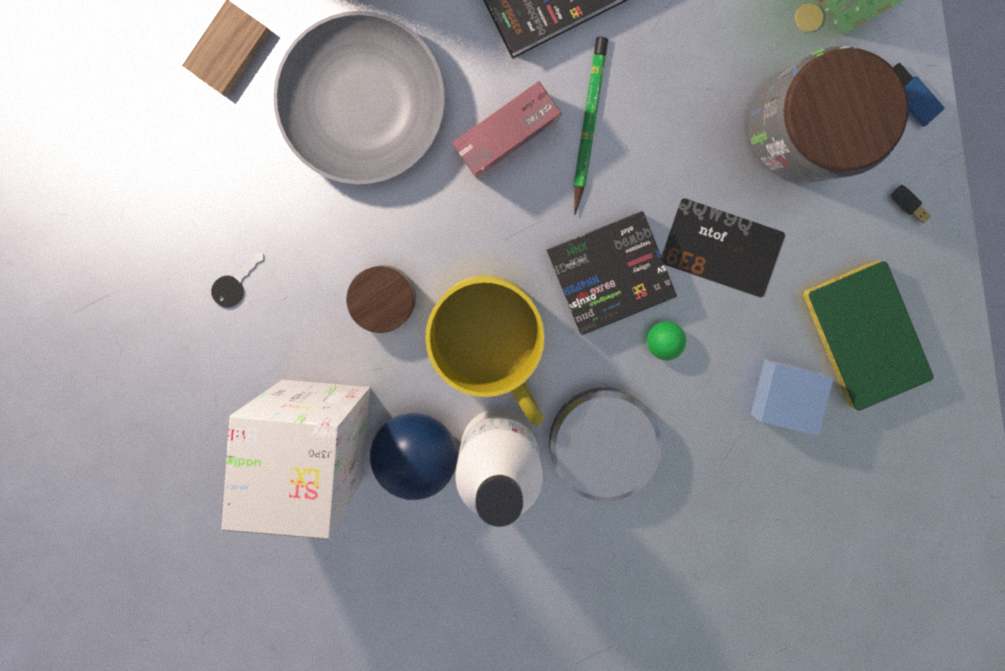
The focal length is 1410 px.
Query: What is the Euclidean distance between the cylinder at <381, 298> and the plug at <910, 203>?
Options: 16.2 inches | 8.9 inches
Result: 16.2 inches
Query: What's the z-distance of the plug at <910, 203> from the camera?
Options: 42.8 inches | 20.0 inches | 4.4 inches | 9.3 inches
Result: 42.8 inches
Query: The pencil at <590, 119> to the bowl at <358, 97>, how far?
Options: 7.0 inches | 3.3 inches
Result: 7.0 inches
